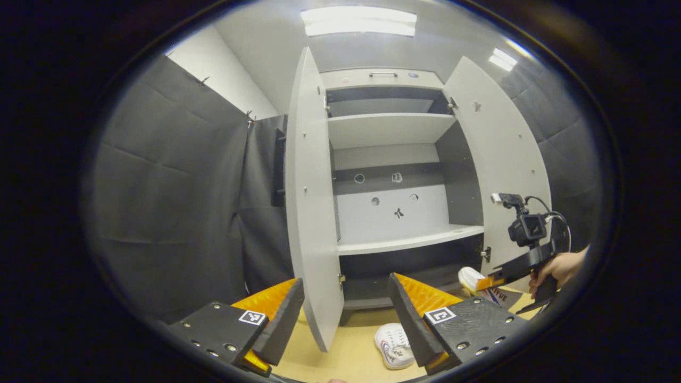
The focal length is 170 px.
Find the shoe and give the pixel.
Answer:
[471,276]

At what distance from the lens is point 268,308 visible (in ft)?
0.235

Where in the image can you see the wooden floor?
(350, 361)
